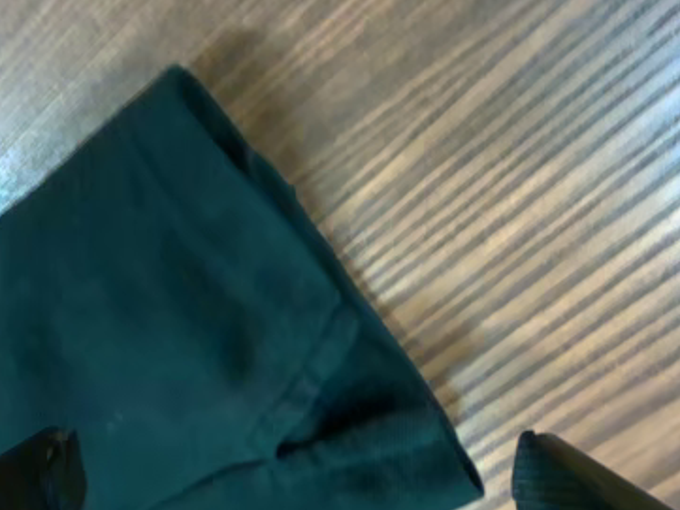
what is distance between point (390, 174) and point (615, 226)
Report lengths in meters. Answer: 0.061
What is the Euclidean distance between point (390, 211) and point (631, 352), in meters? Answer: 0.080
What's the distance between point (340, 108) and point (336, 140), in meters? Answer: 0.008
Point (340, 108) is how far from the camera, in meters? Answer: 0.157
Depth estimate for point (390, 174), please. Report lengths in meters. Answer: 0.162
Check if point (631, 352) is closer to camera than point (545, 68). Answer yes or no. Answer: no
